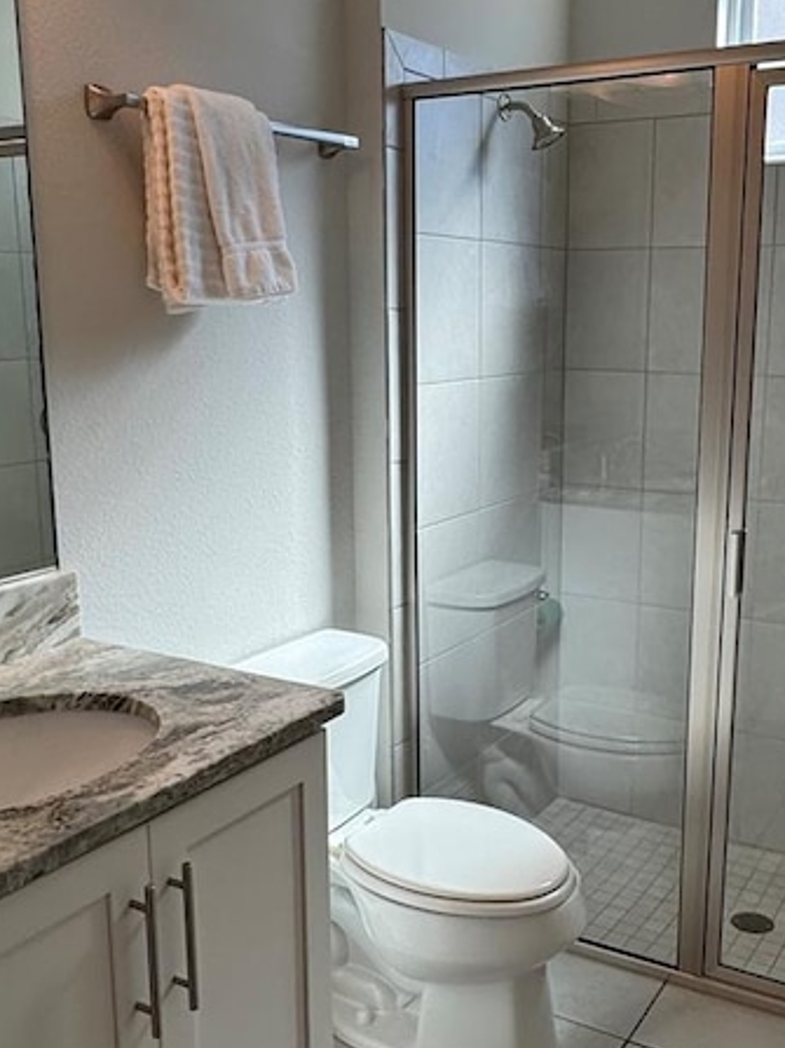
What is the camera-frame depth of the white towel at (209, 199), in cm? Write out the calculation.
Edges: (182, 85), (202, 309)
Real size parallel to the image plane ≈ 37.5 cm
Size in pixels = √((202 − 182)² + (309 − 85)²) = 225 px
Focal length ≈ 1100 px
Distance from the camera = focal length × real size ÷ size in pixels = 1100 × 37.5 ÷ 225 = 183.3 cm
